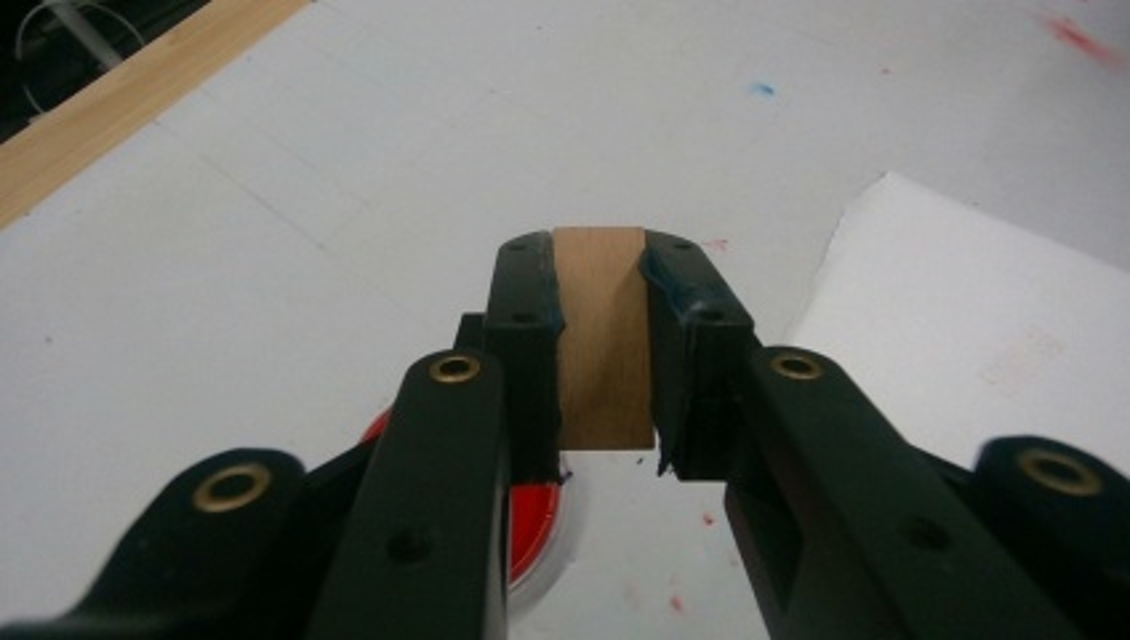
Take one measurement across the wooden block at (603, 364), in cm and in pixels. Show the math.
True size ≈ 3.8 cm
Edges: (599, 226), (606, 448)
Size in the image = sqrt((606 - 599)^2 + (448 - 226)^2) = 222 px
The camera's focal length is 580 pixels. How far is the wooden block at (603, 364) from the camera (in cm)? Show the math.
Distance = focal length * true size / size in the image = 580 * 3.8 / 222 = 9.9 cm
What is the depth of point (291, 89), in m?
0.323
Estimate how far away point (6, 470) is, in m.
0.234
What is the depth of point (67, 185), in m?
0.309
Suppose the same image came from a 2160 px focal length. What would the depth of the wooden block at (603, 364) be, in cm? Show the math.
Distance = focal length * true size / size in the image = 2160 * 3.8 / 222 = 37.0 cm
